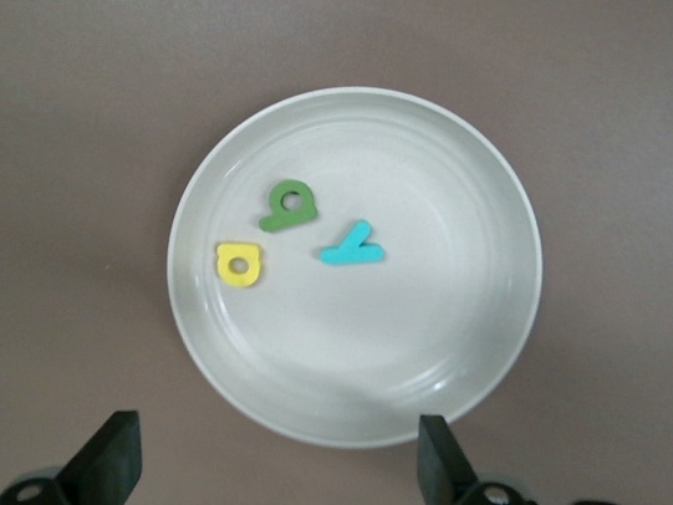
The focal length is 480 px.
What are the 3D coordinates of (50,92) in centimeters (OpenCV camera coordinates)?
(-16.2, -9.0, 26.2)

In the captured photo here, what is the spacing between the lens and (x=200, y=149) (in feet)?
0.882

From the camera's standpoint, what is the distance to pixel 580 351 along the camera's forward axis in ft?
0.952

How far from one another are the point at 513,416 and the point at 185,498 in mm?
220

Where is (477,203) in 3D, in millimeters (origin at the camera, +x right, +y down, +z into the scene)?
(75, -26, 260)

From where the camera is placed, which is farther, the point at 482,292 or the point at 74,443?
the point at 74,443

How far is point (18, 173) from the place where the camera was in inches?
10.75

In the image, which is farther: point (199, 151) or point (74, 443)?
point (74, 443)

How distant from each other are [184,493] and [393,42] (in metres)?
0.310

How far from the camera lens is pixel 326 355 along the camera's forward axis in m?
0.287

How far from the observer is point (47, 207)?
277 mm

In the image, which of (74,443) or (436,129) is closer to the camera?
(436,129)

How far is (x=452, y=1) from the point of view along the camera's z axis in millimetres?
250

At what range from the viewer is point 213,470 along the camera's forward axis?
0.313 meters

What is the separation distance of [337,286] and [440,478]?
16.2 cm

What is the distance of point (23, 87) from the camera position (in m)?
0.262

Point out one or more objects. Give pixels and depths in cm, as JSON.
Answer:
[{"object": "green letter", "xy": [287, 204], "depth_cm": 26.8}, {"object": "beige plate", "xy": [474, 361], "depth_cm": 27.7}, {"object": "yellow letter", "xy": [238, 264], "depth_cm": 27.4}]

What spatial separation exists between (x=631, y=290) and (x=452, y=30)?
0.178m
